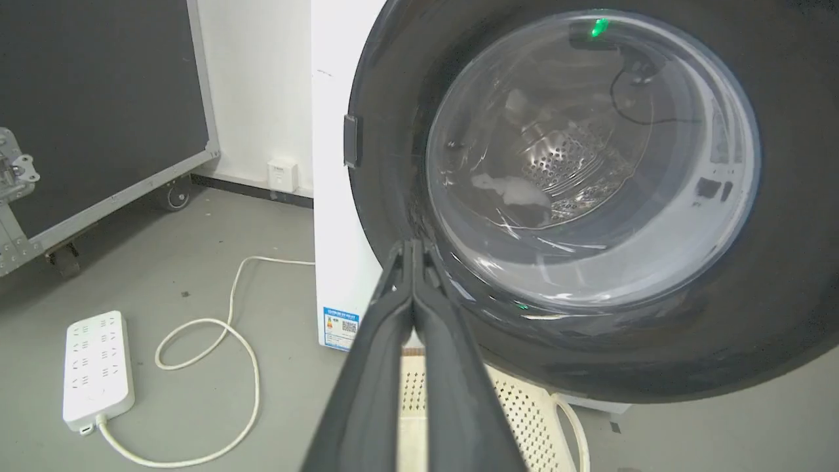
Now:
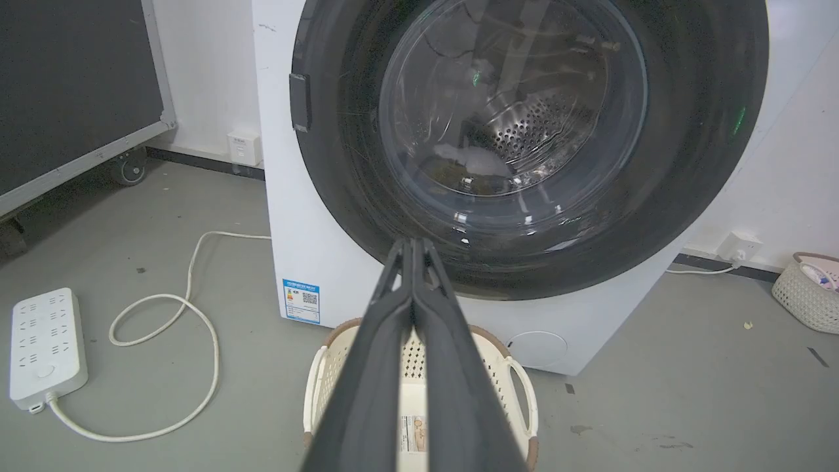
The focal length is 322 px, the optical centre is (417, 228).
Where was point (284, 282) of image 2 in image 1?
[325, 310]
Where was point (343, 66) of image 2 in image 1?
[396, 107]
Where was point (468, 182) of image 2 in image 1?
[506, 213]
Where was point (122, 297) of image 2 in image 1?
[168, 320]
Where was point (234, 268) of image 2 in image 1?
[273, 293]
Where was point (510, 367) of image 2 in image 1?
[556, 405]
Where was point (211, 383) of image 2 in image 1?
[252, 411]
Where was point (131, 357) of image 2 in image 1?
[176, 381]
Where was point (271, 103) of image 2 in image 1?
[324, 141]
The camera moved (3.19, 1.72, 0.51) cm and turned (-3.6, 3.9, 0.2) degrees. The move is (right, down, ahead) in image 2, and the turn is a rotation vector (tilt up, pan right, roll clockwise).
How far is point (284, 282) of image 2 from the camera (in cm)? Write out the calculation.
Same point in image 1: (325, 310)
Lens distortion: small
Without the rotation = (325, 310) rotated by (3.6, -3.9, -0.2) degrees = (303, 291)
Parallax in x = 303 - 284 = 19 px
Pixels from centre = 303 - 417 = -114 px
Depth = (focal length * move right - pixels from centre * move ahead) / parallax = (322 * 3.19 - (-114) * 0.51) / 19 = (1027.18 - (-58.14)) / 19 = 1085.32 / 19 = 57.1 cm
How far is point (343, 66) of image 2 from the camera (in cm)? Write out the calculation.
Same point in image 1: (396, 107)
Lens distortion: small
Without the rotation = (396, 107) rotated by (3.6, -3.9, -0.2) degrees = (373, 82)
Parallax in x = 373 - 343 = 30 px
Pixels from centre = 373 - 417 = -44 px
Depth = (focal length * move right - pixels from centre * move ahead) / parallax = (322 * 3.19 - (-44) * 0.51) / 30 = (1027.18 - (-22.44)) / 30 = 1049.62 / 30 = 35.0 cm
